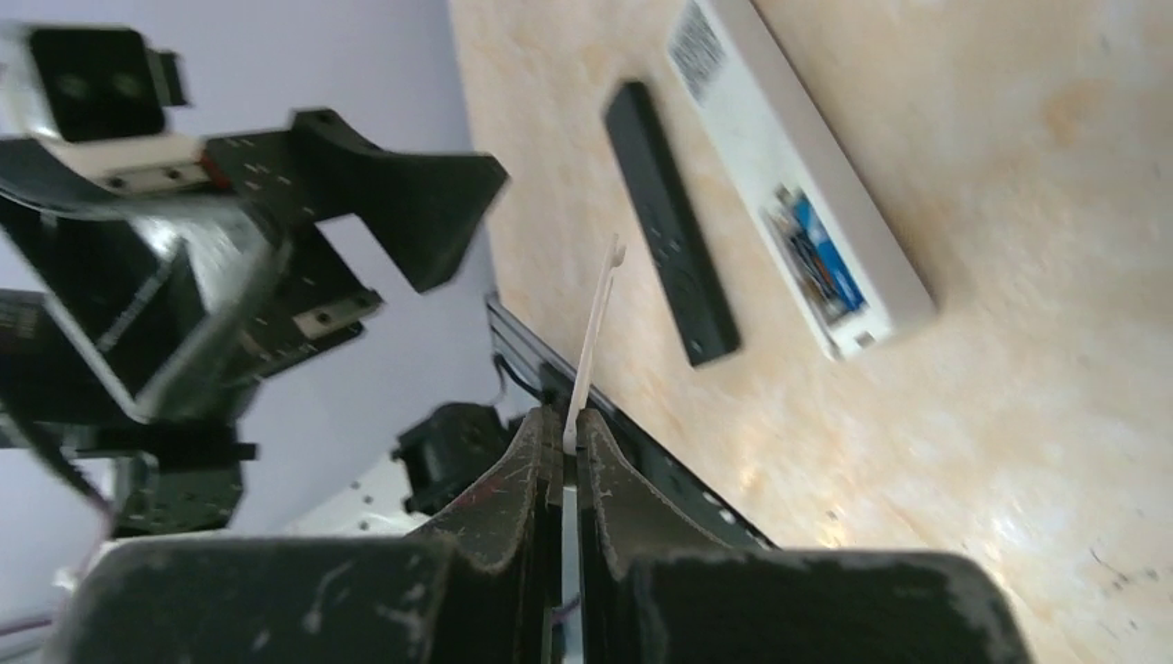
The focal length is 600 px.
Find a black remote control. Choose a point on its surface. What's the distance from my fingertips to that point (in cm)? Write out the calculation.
Where the fingertips would meet: pixel (570, 418), depth ~ 14.9 cm
Black remote control: pixel (706, 325), depth ~ 29.1 cm
Forward = object depth - fingertip depth = 29.1 - 14.9 = 14.2 cm
Right of the fingertips ~ 6.2 cm
Down from the fingertips ~ -2.5 cm
Total distance = sqrt(forward**2 + right**2 + down**2) = sqrt(14.2**2 + 6.2**2 + (-2.5)**2) = 15.7 cm
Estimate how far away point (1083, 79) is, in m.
0.137
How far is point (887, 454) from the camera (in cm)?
22.2
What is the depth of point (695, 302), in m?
0.295
